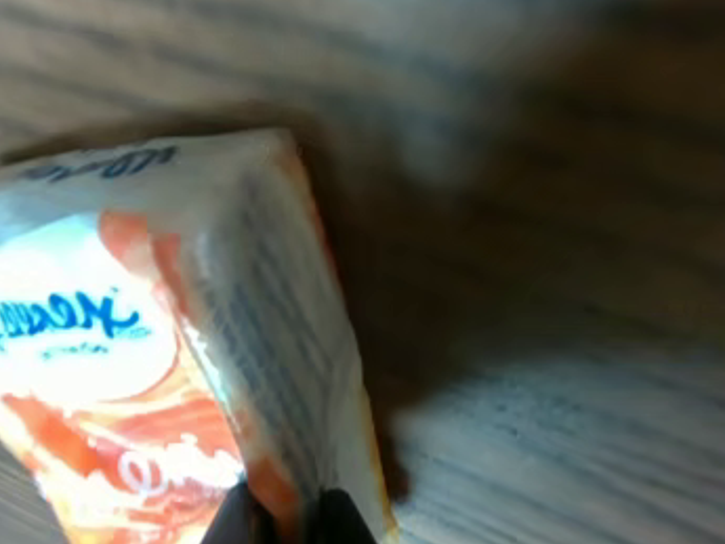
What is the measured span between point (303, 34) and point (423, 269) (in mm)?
31

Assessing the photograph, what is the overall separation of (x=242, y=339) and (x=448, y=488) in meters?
0.053

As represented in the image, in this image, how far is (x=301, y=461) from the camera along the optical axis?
0.080 metres

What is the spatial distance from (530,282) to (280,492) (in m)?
0.038

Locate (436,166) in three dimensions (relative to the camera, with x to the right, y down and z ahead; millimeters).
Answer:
(8, -11, 75)

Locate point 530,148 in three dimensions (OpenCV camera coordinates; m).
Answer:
(0.017, -0.012, 0.070)

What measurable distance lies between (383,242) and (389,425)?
3.4 cm

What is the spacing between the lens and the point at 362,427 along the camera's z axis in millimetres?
99

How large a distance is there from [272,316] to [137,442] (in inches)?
1.20

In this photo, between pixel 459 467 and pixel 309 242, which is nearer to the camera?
pixel 309 242

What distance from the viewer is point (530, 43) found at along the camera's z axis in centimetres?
6.4

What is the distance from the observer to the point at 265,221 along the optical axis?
0.074 m

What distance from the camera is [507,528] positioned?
0.110 metres

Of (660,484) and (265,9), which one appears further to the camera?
(660,484)

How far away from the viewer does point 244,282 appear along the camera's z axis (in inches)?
2.78

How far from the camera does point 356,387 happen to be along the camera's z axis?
0.096m

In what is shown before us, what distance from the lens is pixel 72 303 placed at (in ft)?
0.249

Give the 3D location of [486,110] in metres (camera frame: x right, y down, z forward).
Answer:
(0.012, -0.016, 0.069)

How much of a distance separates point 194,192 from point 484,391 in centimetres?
4.8

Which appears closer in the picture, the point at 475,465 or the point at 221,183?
the point at 221,183

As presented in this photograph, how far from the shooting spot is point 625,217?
0.072m
